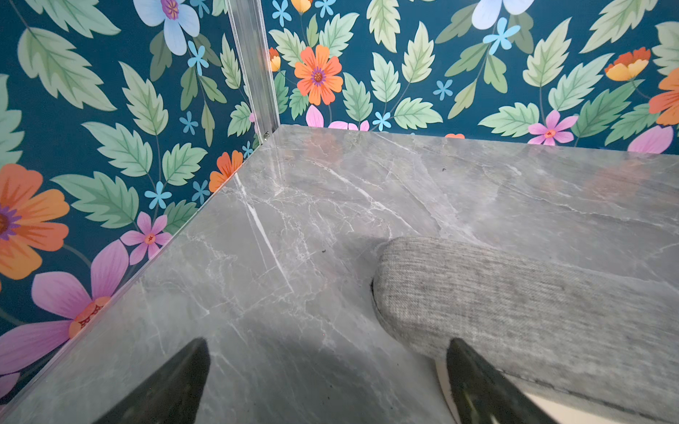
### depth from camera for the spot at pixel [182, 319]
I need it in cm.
Roughly 18.7 centimetres

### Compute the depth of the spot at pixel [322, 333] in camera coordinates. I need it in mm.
Roughly 179 millimetres

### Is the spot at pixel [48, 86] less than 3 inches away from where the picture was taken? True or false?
False

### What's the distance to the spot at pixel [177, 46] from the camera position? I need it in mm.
Roughly 288 millimetres

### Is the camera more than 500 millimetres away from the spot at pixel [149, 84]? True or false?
False

